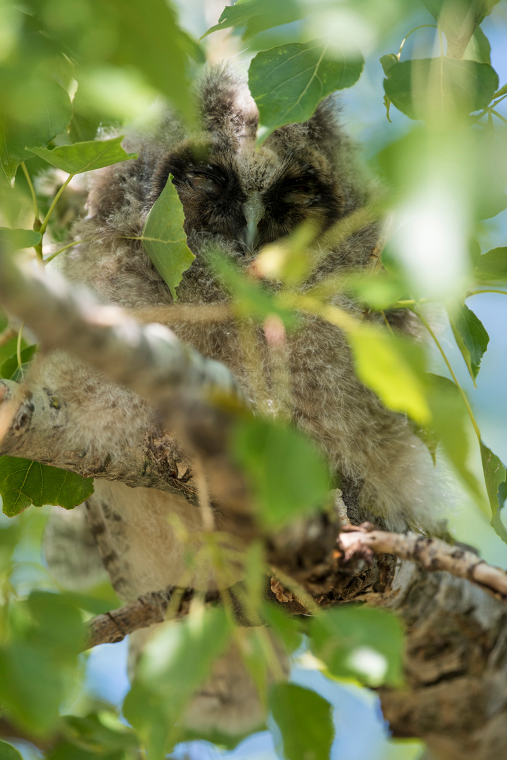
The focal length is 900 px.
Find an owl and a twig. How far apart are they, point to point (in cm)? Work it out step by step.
Owl: pixel (312, 357), depth: about 33.8 cm
Twig: pixel (185, 598), depth: about 32.2 cm
Difference in the image plane: about 9.9 cm
Depth difference = 33.8 - 32.2 = 1.6 cm
Straight-line distance = sqrt(difference in the image plane^2 + depth difference^2) = sqrt(9.9^2 + 1.6^2) = 10.0 cm
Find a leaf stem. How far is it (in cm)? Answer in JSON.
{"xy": [450, 370], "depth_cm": 27.2}
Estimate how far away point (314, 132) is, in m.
0.385
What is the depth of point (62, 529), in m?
0.467
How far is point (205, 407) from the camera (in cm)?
19.3
